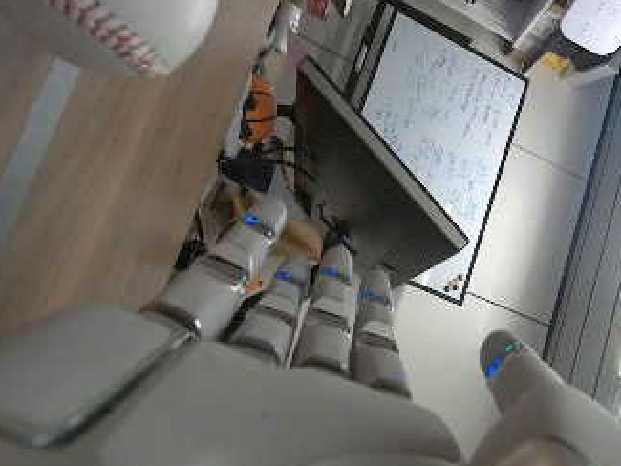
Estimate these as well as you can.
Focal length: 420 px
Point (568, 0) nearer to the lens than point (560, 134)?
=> Yes
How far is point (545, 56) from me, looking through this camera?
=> 2.34m
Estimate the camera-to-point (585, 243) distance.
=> 2.12m
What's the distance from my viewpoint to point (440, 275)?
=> 2.00m
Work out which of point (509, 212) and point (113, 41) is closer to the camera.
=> Point (113, 41)
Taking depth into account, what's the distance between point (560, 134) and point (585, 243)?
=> 0.65m
